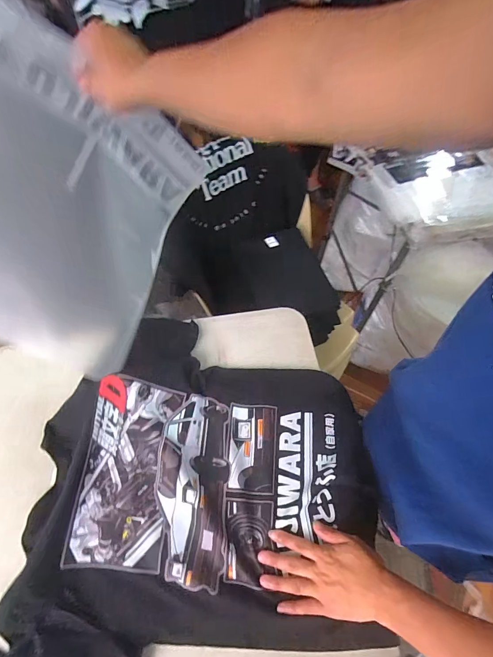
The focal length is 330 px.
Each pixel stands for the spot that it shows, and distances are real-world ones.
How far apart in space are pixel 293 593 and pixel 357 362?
3.677 ft

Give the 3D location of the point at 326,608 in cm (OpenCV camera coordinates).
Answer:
(10.8, 38.0, 38.2)

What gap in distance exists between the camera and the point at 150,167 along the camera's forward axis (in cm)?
57.4

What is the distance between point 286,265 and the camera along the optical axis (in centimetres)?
96.4

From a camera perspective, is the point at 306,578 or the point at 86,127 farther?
the point at 86,127

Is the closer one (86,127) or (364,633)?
(364,633)

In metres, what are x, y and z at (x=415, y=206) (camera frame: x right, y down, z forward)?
(0.431, -0.294, 0.885)

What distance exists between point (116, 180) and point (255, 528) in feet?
1.867

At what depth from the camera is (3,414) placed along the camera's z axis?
557mm

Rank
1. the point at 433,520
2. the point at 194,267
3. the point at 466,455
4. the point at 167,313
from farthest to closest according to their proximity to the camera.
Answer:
the point at 167,313
the point at 194,267
the point at 433,520
the point at 466,455

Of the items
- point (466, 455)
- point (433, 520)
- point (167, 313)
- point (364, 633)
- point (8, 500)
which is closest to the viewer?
point (466, 455)

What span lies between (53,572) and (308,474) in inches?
15.15

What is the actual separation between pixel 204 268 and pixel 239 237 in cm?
14.4

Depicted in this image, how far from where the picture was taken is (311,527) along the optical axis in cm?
44.3

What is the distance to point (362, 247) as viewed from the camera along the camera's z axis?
1.528 m

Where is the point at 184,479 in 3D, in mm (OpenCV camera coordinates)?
(-93, 231, 460)

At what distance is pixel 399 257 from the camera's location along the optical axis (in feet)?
3.235

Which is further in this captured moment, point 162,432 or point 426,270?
point 426,270

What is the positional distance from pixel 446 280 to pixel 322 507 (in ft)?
3.413

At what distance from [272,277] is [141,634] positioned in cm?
82.1

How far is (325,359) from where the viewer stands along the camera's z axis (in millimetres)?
1078

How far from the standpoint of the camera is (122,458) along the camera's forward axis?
0.481 metres

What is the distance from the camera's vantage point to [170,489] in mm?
460
